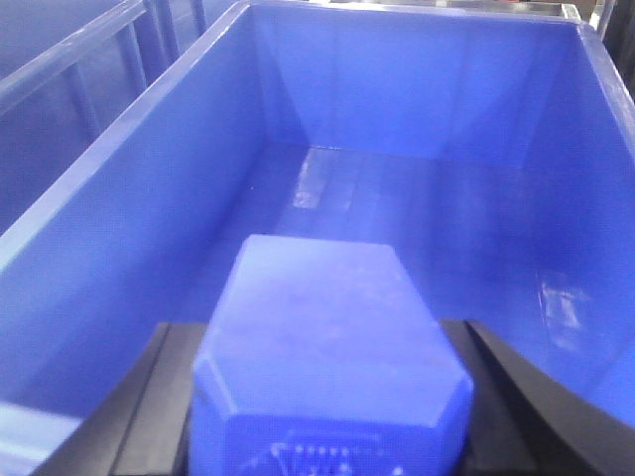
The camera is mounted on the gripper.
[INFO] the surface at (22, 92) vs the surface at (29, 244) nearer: the surface at (29, 244)
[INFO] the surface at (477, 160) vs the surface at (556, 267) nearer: the surface at (556, 267)
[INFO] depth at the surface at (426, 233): 49.0 cm
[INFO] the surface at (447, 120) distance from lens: 55.0 cm
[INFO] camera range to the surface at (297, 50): 54.1 cm
